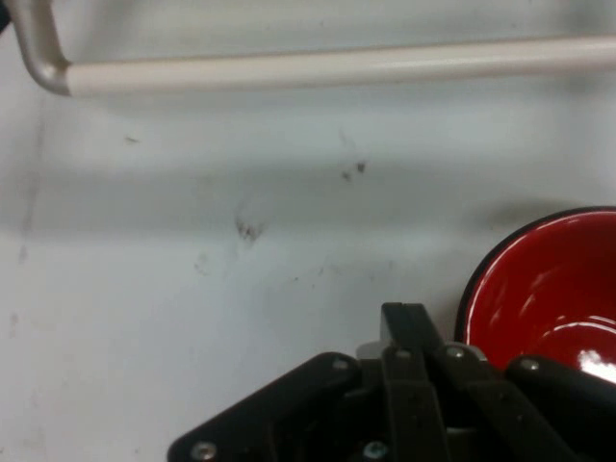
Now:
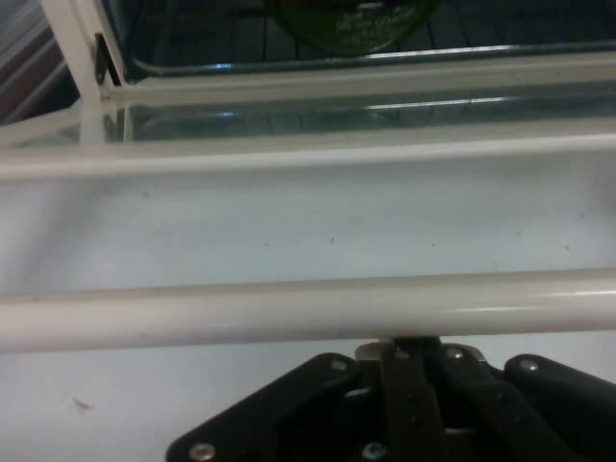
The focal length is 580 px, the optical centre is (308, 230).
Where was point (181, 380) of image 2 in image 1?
[203, 122]
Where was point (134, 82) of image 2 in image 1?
out of view
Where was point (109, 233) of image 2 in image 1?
[139, 17]
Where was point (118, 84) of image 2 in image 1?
out of view
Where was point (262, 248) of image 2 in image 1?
[264, 28]
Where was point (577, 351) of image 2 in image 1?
[505, 98]
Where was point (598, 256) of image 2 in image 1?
[537, 28]
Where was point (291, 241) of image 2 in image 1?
[287, 21]
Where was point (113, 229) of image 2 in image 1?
[142, 14]
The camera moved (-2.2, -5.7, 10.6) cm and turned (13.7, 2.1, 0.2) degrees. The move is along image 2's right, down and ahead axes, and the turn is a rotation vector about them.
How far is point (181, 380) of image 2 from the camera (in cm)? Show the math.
Match in image 1: (203, 122)
Lens distortion: small
Corrected for the turn = (203, 122) rotated by (-13.7, -2.1, -0.2) degrees = (182, 262)
Parallax in y = 262 - 380 = -118 px
Pixels from centre = 262 - 230 = 32 px
Depth = (focal length × move down - pixels from centre × move ahead) / parallax = (580 × (-5.7) - 32 × 10.6) / (-118) = (-3306 - 339.2) / (-118) = -3645.2 / (-118) = 30.9 cm
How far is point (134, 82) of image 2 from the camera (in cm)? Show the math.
Match in image 1: out of view, so can't triangulate
Estimated depth ≈ 40.7 cm
